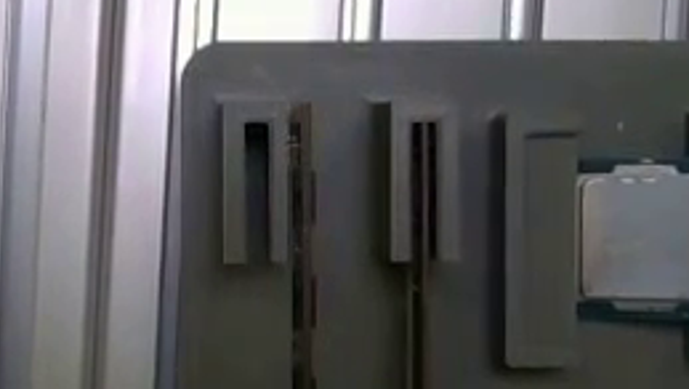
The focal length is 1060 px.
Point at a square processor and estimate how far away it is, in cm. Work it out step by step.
Position in the image: (653, 214)
Endpoints: (654, 161), (654, 318)
Size in the image = 318 − 161 = 157 px
Actual size ≈ 3.6 cm
Distance = focal length × actual size / size in the image = 1060 × 3.6 / 157 = 24.3 cm
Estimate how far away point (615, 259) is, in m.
0.239
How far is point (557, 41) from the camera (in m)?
0.244
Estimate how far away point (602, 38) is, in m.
0.248
